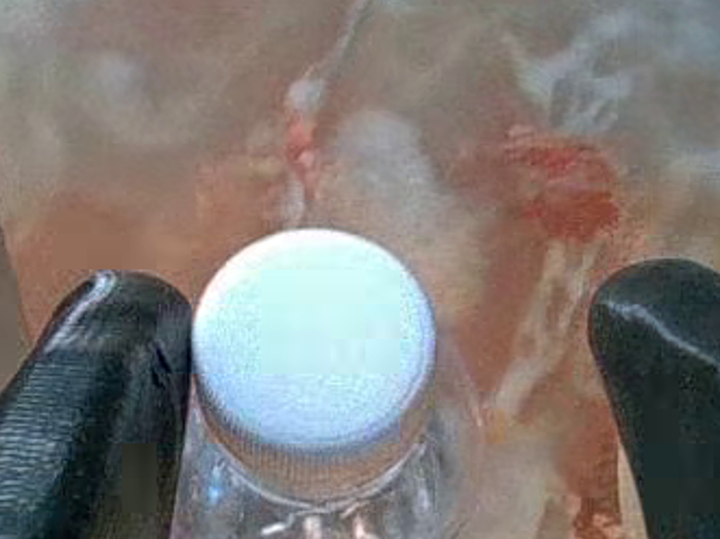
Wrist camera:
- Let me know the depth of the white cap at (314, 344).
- 0.096 m
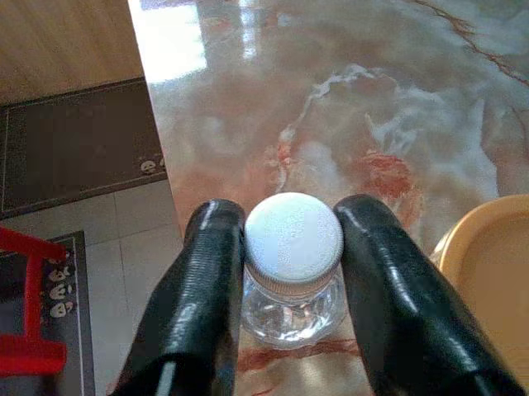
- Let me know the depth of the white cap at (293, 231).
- 0.093 m
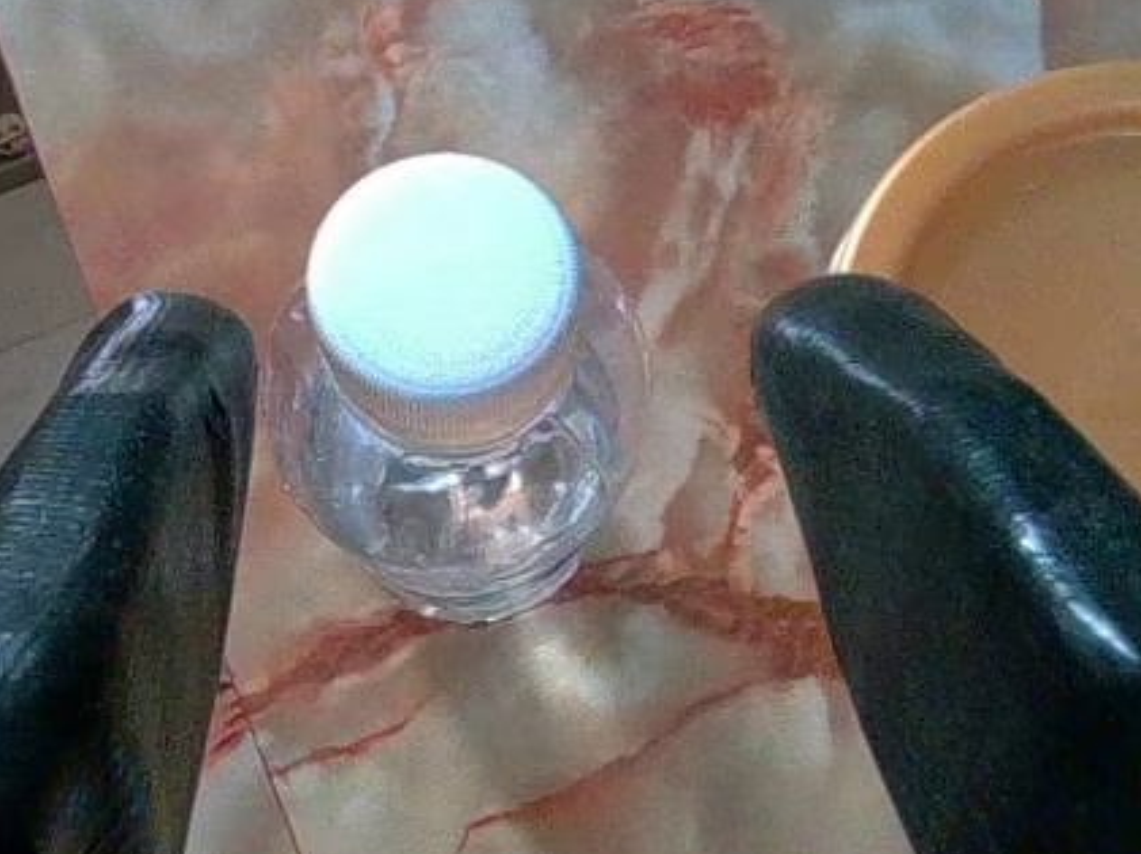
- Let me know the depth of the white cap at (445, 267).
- 0.106 m
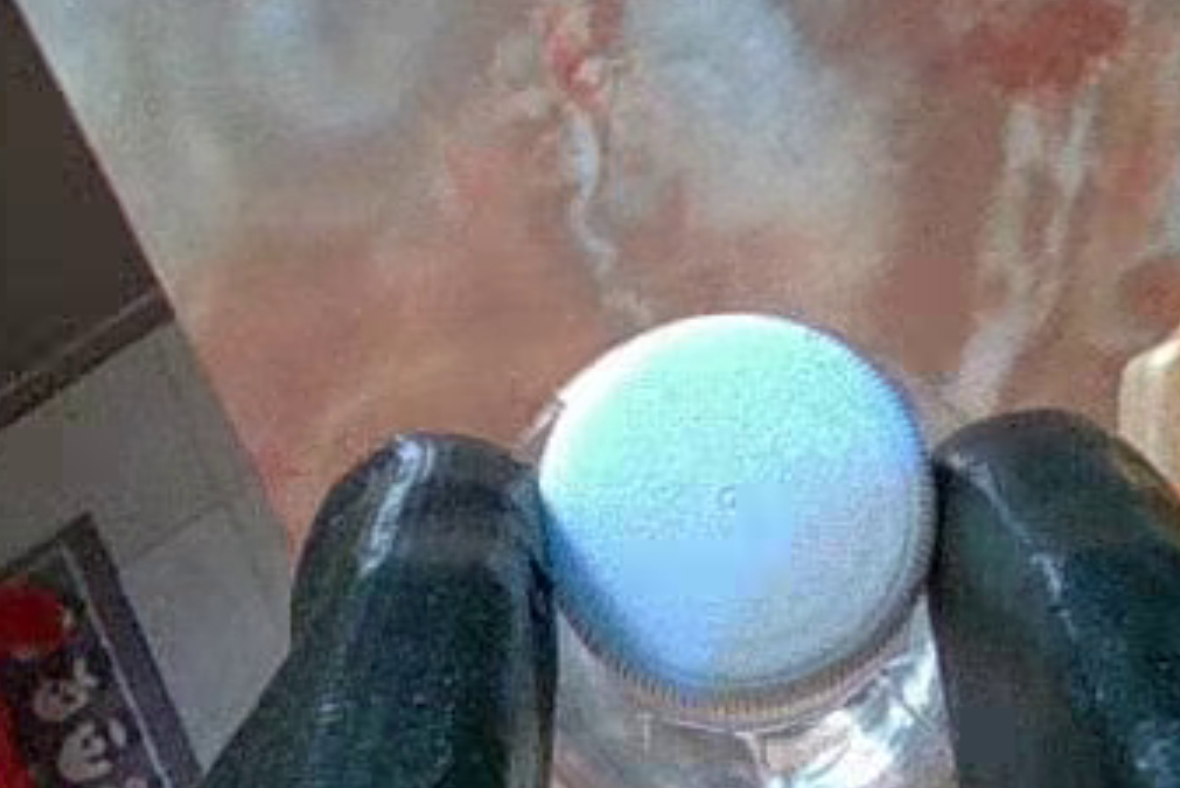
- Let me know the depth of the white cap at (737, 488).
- 0.097 m
